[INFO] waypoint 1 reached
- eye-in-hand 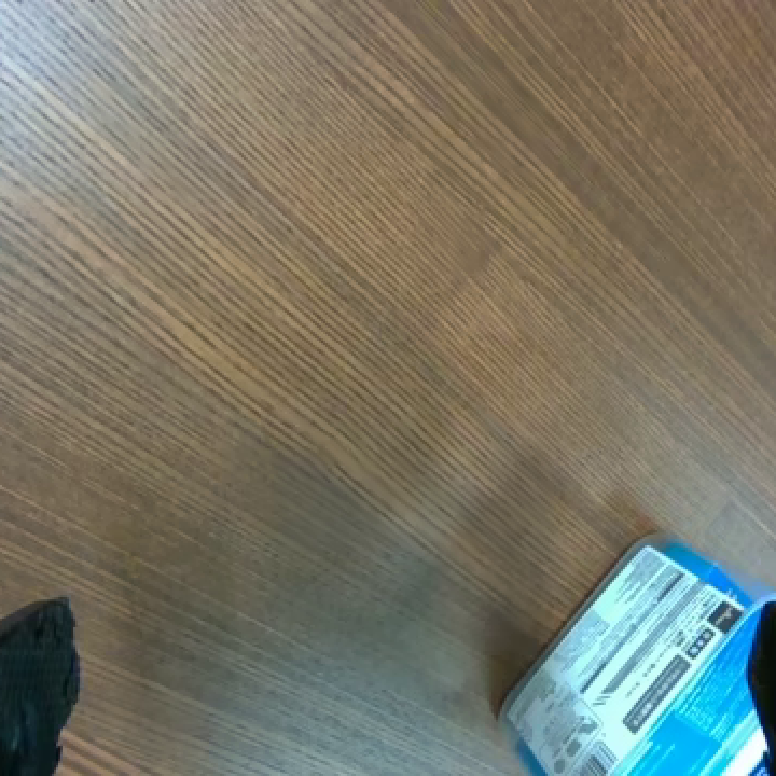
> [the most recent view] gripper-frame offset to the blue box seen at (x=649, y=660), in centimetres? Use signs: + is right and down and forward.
[+8.9, +13.8, +12.3]
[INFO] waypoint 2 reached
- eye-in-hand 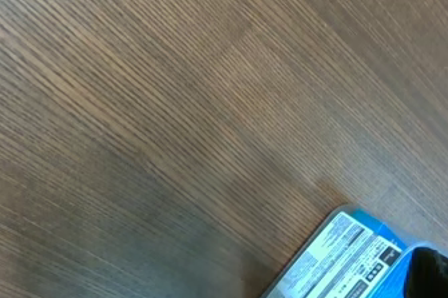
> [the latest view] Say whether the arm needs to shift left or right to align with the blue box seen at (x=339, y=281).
right
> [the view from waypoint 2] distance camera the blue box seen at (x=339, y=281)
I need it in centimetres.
26.8
